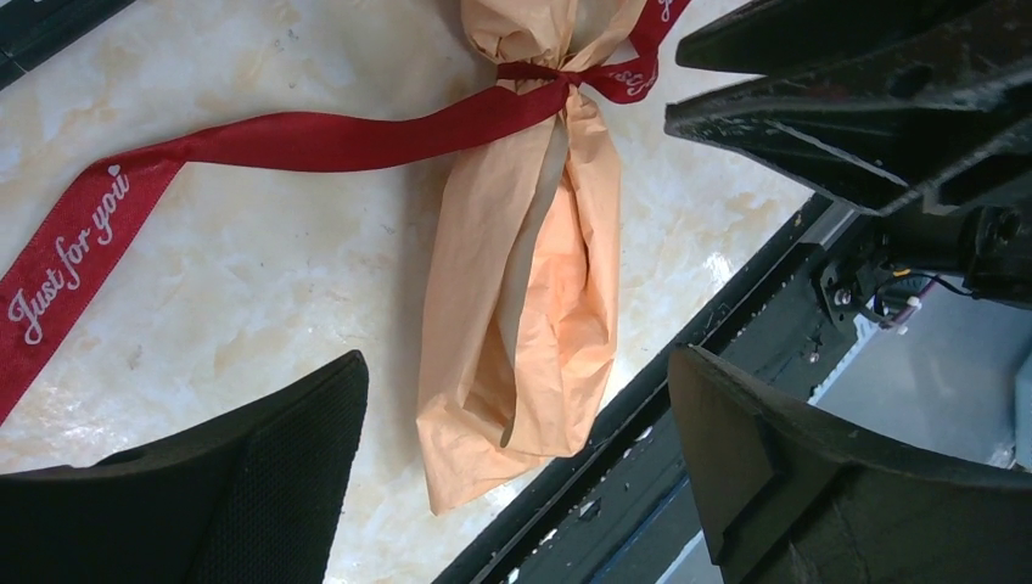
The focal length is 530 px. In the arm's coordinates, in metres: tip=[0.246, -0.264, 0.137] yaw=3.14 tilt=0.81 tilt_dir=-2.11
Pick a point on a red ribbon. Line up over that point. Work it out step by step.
Red ribbon: pixel (298, 140)
Going straight down, the gripper lands at: (403, 287)
Error right in the picture: about -0.044 m
Error up in the picture: about 0.067 m
Picture right, in the arm's axes = (cos(yaw), sin(yaw)) = (cos(3.14), sin(3.14)) = (-1.000, 0.002)
Picture up, in the arm's axes = (-sin(yaw), cos(yaw)) = (-0.002, -1.000)
Move = error right * picture right + error up * picture up = -0.044 * (-1.000, 0.002) + 0.067 * (-0.002, -1.000) = (0.044, -0.067) m
Target = tip + move = (0.246, -0.264) + (0.044, -0.067) = (0.290, -0.331) m
Length of the move = sqrt(0.044^2 + (-0.067)^2) = 0.080 m
Lined up to begin with (within 0.02 m)? 0.080 >= 0.02, so no
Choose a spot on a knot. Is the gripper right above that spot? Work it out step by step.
Knot: pixel (514, 72)
Going straight down, the gripper lands at: (403, 287)
Error right in the picture: about 0.039 m
Error up in the picture: about 0.096 m
Picture right, in the arm's axes = (cos(yaw), sin(yaw)) = (cos(3.14), sin(3.14)) = (-1.000, 0.002)
Picture up, in the arm's axes = (-sin(yaw), cos(yaw)) = (-0.002, -1.000)
Move = error right * picture right + error up * picture up = 0.039 * (-1.000, 0.002) + 0.096 * (-0.002, -1.000) = (-0.039, -0.096) m
Target = tip + move = (0.246, -0.264) + (-0.039, -0.096) = (0.207, -0.360) m
Length of the move = sqrt((-0.039)^2 + (-0.096)^2) = 0.104 m
Lined up (within 0.02 m)? 0.104 >= 0.02, so no
